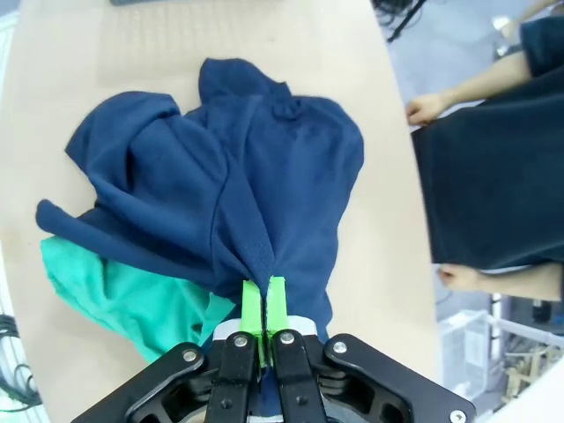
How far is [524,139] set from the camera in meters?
0.40

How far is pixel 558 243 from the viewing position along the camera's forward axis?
1.213ft

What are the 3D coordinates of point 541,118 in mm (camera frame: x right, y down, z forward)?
(400, -156, 360)

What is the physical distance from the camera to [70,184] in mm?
333

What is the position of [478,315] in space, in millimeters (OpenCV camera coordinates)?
(1023, 495, 1397)

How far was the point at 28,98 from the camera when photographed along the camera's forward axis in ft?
1.04

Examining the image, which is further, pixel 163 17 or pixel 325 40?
pixel 325 40

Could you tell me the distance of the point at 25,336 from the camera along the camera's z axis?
0.30 metres

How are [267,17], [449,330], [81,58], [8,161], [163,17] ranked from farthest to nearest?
[449,330] → [267,17] → [163,17] → [81,58] → [8,161]

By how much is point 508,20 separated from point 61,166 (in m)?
2.94

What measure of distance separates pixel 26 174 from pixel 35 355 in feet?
0.79

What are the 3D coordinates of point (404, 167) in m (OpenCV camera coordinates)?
(0.179, -0.075, 0.440)

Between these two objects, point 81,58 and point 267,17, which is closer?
point 81,58

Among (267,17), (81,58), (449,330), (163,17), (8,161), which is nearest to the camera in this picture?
(8,161)

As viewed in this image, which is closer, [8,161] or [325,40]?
[8,161]

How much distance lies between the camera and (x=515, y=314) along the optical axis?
5.307 ft

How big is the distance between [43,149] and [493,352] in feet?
7.32

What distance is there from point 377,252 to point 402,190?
0.10 m

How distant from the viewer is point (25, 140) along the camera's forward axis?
317 mm

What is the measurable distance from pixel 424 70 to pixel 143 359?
1.81m

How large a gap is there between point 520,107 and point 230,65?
45.2cm

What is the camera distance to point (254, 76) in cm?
35.7

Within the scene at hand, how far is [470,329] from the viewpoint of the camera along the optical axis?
1485 mm
